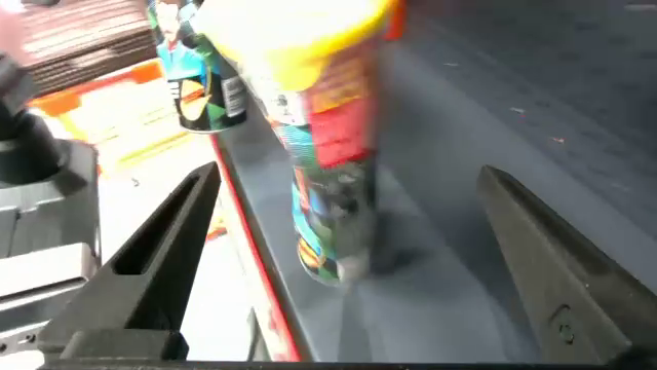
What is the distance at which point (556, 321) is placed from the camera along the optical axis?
8.0cm

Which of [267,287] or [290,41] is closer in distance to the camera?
[290,41]

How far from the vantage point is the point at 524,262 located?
94 millimetres

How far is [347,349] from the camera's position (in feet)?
0.803

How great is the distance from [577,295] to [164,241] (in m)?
0.099

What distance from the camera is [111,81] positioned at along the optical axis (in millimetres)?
742

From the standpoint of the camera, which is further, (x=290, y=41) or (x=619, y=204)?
(x=619, y=204)

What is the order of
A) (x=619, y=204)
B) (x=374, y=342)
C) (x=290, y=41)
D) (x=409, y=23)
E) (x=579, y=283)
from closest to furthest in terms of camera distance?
1. (x=579, y=283)
2. (x=290, y=41)
3. (x=374, y=342)
4. (x=619, y=204)
5. (x=409, y=23)

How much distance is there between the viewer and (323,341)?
24.9cm

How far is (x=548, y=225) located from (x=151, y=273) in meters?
0.101

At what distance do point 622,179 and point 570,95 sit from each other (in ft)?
0.279

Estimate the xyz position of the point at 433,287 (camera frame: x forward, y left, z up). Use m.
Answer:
(0.273, -0.087, -0.083)

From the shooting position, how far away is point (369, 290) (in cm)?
27.3

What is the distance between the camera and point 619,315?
0.066 metres

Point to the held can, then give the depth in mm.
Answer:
[195,62], 290 mm

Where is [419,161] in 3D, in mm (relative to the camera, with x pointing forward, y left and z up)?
(360, -99, 26)

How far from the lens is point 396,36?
0.496 m

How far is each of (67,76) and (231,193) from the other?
2.088ft

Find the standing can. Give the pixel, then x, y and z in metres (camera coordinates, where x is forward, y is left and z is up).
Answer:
[329,154], at (0.150, -0.001, 0.014)
